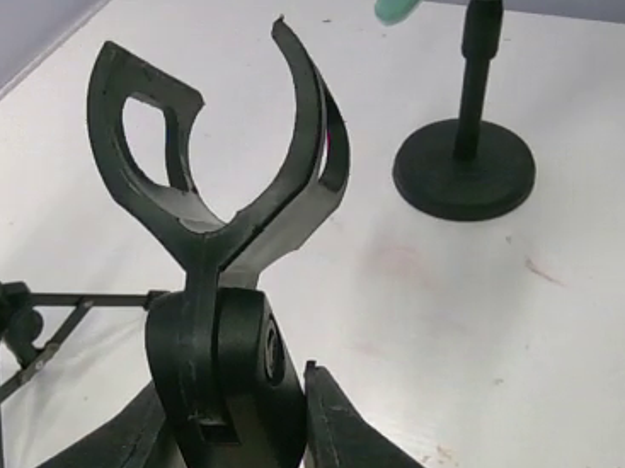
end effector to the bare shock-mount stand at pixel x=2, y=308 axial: 17 cm
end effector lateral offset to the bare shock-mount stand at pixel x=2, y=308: Left: 16 cm
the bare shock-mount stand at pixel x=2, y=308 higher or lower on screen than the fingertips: Higher
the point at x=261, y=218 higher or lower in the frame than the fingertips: Higher
